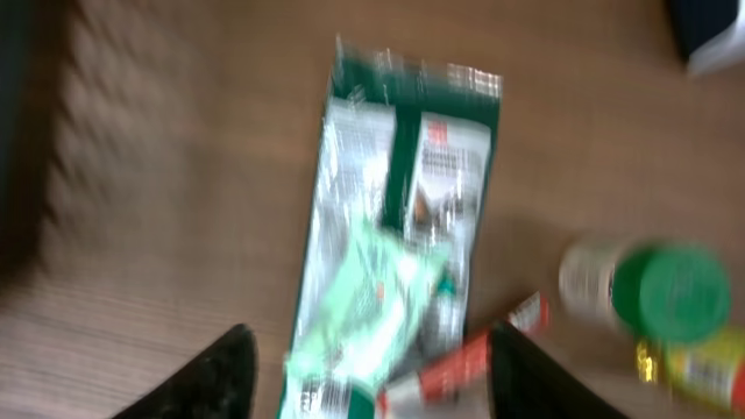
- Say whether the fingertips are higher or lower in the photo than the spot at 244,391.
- Higher
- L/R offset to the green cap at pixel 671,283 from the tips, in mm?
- Right by 185 mm
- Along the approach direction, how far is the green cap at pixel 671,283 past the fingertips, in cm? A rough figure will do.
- Around 12 cm
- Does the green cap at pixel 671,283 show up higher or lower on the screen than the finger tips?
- Higher
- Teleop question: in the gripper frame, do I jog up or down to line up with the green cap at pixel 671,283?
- Down
